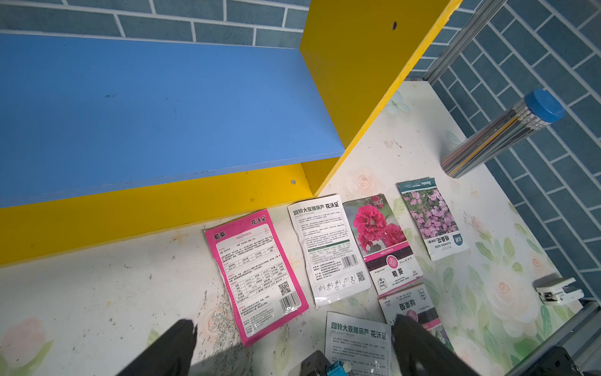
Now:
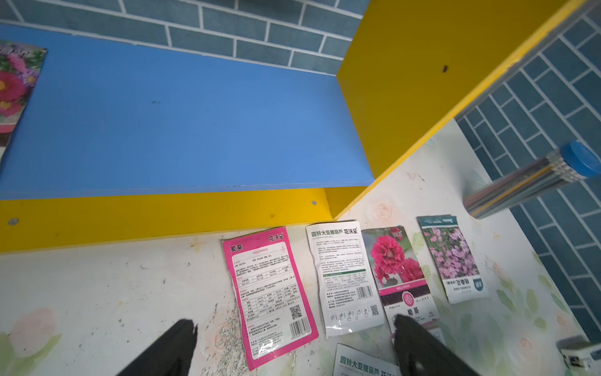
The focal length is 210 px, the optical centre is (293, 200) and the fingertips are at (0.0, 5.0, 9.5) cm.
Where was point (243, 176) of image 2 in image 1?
[210, 161]
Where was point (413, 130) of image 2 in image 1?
[373, 93]
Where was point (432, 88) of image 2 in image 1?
[385, 48]
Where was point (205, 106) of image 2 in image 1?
[164, 95]
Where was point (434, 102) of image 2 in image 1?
[388, 61]
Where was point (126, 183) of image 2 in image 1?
[87, 181]
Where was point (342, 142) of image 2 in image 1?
[310, 116]
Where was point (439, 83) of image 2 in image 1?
[391, 42]
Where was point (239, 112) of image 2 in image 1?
[200, 98]
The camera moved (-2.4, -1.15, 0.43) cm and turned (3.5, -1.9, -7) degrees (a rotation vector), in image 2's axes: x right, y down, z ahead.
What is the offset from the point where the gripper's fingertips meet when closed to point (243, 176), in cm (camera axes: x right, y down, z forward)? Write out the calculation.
Same point in image 1: (210, 161)
Lens distortion: small
Without the rotation = (210, 161) rotated by (-3.5, 1.9, 7) degrees = (223, 165)
Shift in x = 223 - 243 = -20 px
Pixels from centre = 223 - 293 = -70 px
Depth = (focal length * move right - pixels from centre * move ahead) / shift = (210 * (-2.4) - (-70) * 0.43) / (-20) = (-504 - (-30.1)) / (-20) = -473.9 / (-20) = 23.7 cm
Right of the camera = (x - centre x) * depth / focal length = (243 - 293) * 23.7 / 210 = -5.6 cm
Down from the camera = (y - centre y) * depth / focal length = (176 - 200) * 23.7 / 210 = -2.7 cm
Offset = (right, down, depth) - fingertips = (-5.6, -2.7, 23.7) - (0.0, 5.0, 9.5) = (-5.6, -7.7, 14.2) cm
Would the fingertips close on that exact spot? no
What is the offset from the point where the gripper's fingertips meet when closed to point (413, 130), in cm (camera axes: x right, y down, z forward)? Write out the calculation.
Same point in image 1: (373, 93)
Lens distortion: small
Without the rotation = (373, 93) rotated by (-3.5, 1.9, 7) degrees = (390, 118)
Shift in x = 390 - 413 = -23 px
Pixels from centre = 390 - 293 = 97 px
Depth = (focal length * move right - pixels from centre * move ahead) / shift = (210 * (-2.4) - 97 * 0.43) / (-23) = (-504 - 41.71) / (-23) = -545.71 / (-23) = 23.7 cm
Right of the camera ~ 13.6 cm
Down from the camera ~ -7.5 cm
Offset = (right, down, depth) - fingertips = (13.6, -7.5, 23.7) - (0.0, 5.0, 9.5) = (13.6, -12.5, 14.2) cm
Would the fingertips close on that exact spot? no
